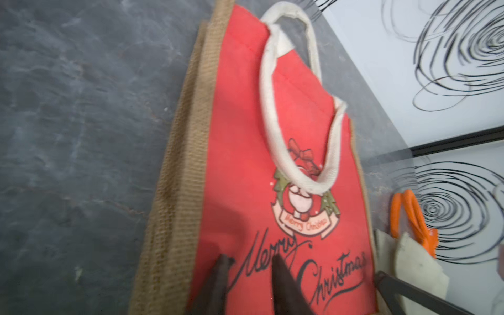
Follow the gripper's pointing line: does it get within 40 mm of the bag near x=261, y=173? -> Yes
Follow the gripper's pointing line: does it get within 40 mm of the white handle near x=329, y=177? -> No
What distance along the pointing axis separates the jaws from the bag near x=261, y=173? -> 0.057 m
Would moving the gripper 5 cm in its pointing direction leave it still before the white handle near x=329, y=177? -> Yes
